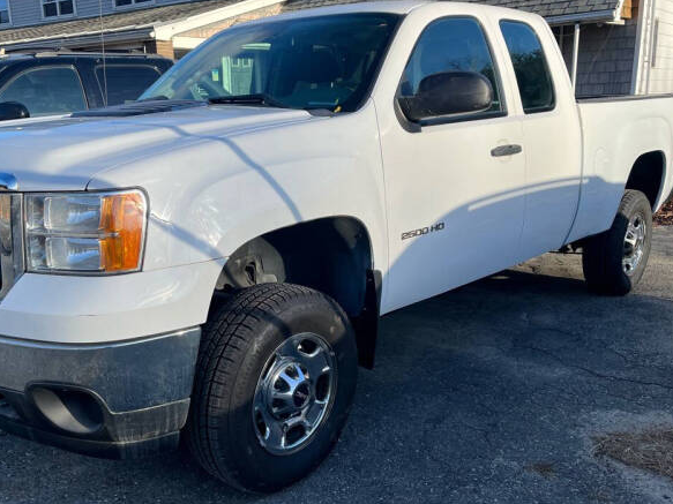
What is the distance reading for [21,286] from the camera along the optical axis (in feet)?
7.97

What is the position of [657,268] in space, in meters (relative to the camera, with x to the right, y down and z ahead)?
(3.01, 0.16, 7.05)

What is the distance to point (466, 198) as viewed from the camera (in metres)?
3.93

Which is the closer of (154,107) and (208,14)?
(154,107)

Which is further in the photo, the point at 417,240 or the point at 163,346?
the point at 417,240

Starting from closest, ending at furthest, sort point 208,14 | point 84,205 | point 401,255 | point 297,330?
1. point 84,205
2. point 297,330
3. point 401,255
4. point 208,14

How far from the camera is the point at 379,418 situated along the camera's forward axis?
380 centimetres

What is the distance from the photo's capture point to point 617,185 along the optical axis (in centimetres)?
542

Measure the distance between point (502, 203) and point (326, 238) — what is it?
125cm

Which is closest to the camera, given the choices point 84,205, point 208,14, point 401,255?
point 84,205

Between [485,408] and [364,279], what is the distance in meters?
1.09

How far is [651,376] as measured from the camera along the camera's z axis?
4362 mm

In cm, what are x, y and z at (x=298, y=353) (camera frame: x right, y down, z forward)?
(-16, 42, 302)

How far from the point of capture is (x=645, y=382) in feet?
14.0

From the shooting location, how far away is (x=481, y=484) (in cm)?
314

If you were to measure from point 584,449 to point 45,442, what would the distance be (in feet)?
7.89

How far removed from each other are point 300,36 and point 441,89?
995mm

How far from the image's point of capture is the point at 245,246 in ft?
9.99

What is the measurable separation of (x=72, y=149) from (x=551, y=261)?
5.74m

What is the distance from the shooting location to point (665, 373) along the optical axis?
441 centimetres

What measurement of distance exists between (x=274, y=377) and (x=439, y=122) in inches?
64.2

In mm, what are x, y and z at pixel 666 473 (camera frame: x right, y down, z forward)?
(1438, 969, 3240)

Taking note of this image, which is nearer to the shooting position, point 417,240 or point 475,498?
point 475,498
